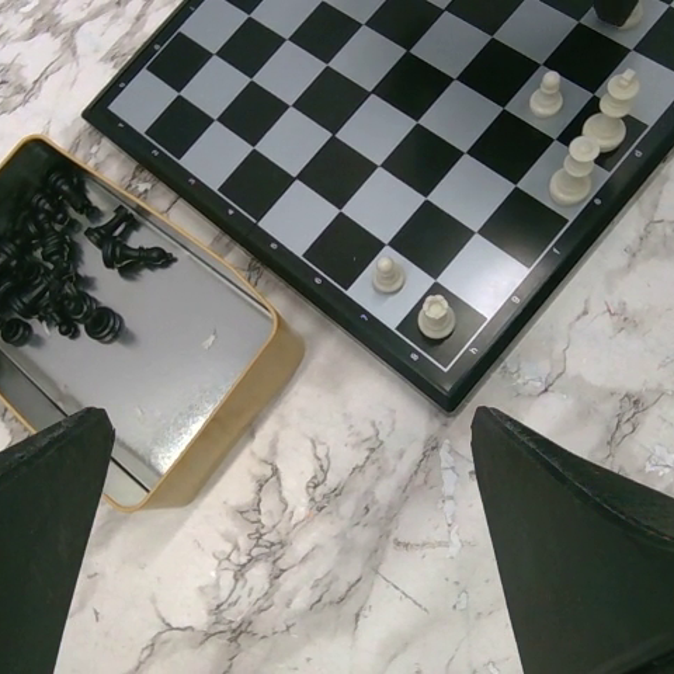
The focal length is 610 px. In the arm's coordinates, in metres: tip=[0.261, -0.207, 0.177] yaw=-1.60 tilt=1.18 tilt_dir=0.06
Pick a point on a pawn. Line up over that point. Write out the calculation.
Pawn: pixel (546, 98)
Going straight down, the gripper lands at: (369, 475)
Error right in the picture: about 0.099 m
Error up in the picture: about 0.181 m
Picture right, in the arm's axes = (cos(yaw), sin(yaw)) = (cos(-1.60), sin(-1.60)) = (-0.029, -1.000)
Picture up, in the arm's axes = (-sin(yaw), cos(yaw)) = (1.000, -0.029)
Move = error right * picture right + error up * picture up = 0.099 * (-0.029, -1.000) + 0.181 * (1.000, -0.029) = (0.178, -0.104) m
Goal = tip + move = (0.261, -0.207) + (0.178, -0.104) = (0.439, -0.311) m
Length of the move = sqrt(0.178^2 + (-0.104)^2) = 0.206 m
Lined up before the move (within 0.02 m)? 0.206 >= 0.02, so no
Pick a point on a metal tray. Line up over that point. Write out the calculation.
Metal tray: pixel (200, 364)
Going straight down, the gripper lands at: (369, 475)
Error right in the picture: about -0.090 m
Error up in the picture: about 0.060 m
Picture right, in the arm's axes = (cos(yaw), sin(yaw)) = (cos(-1.60), sin(-1.60)) = (-0.029, -1.000)
Picture up, in the arm's axes = (-sin(yaw), cos(yaw)) = (1.000, -0.029)
Move = error right * picture right + error up * picture up = -0.090 * (-0.029, -1.000) + 0.060 * (1.000, -0.029) = (0.063, 0.088) m
Goal = tip + move = (0.261, -0.207) + (0.063, 0.088) = (0.324, -0.119) m
Length of the move = sqrt(0.063^2 + 0.088^2) = 0.108 m
Lined up before the move (within 0.02 m)? 0.108 >= 0.02, so no
